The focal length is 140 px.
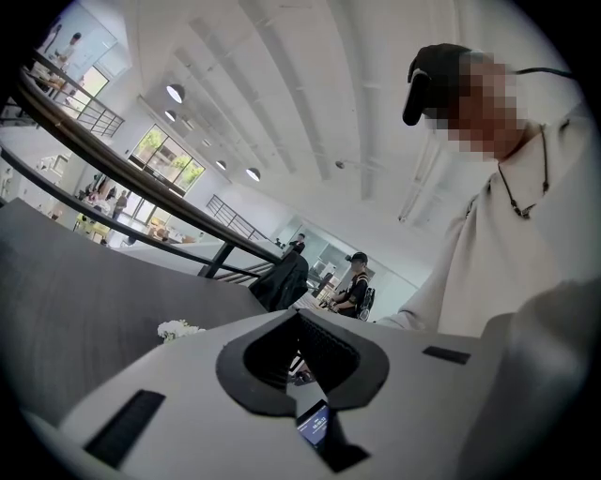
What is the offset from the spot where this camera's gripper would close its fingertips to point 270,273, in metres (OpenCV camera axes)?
(-0.180, 0.161, 0.760)

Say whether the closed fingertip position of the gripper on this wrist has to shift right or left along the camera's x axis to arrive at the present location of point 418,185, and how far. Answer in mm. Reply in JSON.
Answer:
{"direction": "right", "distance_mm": 1971}

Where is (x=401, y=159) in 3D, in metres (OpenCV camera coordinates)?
(1.800, -1.394, 1.955)

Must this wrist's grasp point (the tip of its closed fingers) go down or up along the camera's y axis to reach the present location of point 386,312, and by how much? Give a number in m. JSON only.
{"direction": "down", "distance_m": 1.462}

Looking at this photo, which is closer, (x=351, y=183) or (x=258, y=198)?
(x=351, y=183)

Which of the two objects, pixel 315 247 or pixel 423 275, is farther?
pixel 315 247

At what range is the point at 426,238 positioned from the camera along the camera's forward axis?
2571mm

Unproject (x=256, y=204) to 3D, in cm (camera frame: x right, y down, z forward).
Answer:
(-157.9, -132.3, 519.6)

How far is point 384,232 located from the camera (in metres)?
3.041

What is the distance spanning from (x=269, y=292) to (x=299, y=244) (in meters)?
3.258

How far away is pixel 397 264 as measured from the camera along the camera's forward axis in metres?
2.662

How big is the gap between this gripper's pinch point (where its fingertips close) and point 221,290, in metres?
0.665

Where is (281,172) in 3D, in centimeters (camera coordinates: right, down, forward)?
(-66.7, -261.9, 523.1)

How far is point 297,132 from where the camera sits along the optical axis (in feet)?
10.043

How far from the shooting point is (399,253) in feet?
8.956

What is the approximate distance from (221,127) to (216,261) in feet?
19.912

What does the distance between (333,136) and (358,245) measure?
2526 millimetres

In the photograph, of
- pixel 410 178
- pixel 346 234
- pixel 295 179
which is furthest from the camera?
pixel 295 179

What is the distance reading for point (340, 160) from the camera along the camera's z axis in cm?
221.3

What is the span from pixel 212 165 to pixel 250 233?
4.104 meters

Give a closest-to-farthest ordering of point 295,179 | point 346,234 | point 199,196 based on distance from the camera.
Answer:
point 346,234, point 295,179, point 199,196

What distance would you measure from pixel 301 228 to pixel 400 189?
376.5 centimetres

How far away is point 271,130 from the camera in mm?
3424

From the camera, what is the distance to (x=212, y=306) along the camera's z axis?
0.481 m

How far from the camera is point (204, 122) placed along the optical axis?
12.877 feet

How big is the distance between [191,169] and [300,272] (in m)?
7.423

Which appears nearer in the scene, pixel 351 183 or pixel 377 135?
pixel 377 135
